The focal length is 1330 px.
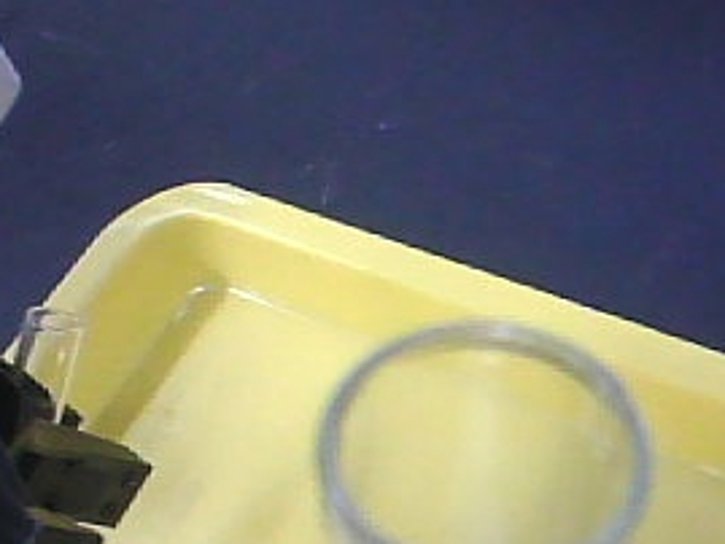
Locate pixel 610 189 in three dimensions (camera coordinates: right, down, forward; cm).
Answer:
(8.4, -2.8, 44.5)

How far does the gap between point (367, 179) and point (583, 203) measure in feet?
0.27

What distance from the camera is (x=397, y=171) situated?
0.48 metres

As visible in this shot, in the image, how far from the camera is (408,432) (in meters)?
0.10

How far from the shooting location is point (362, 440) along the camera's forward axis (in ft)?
0.33

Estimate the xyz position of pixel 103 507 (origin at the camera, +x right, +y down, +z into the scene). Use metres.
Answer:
(-0.066, 0.061, 0.342)

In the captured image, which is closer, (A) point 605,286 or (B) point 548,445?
(B) point 548,445

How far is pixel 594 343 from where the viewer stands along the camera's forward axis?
0.37 metres

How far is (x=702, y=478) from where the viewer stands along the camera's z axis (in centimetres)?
37.0

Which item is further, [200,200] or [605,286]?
[200,200]

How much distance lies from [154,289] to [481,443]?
14.37 inches

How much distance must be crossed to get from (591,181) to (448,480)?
1.180ft

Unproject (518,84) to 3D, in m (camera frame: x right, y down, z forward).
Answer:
(0.057, -0.069, 0.486)

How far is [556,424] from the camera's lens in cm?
10.3

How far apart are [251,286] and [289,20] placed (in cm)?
13.5

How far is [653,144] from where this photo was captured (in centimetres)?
45.1

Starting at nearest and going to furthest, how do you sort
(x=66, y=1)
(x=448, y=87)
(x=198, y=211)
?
(x=198, y=211) → (x=448, y=87) → (x=66, y=1)

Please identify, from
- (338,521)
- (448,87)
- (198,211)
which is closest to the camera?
(338,521)

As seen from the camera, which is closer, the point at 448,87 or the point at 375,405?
the point at 375,405

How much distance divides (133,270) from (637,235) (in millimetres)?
169

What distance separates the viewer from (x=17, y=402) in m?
0.31

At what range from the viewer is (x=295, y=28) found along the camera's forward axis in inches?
21.18

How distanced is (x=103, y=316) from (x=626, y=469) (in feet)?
1.22
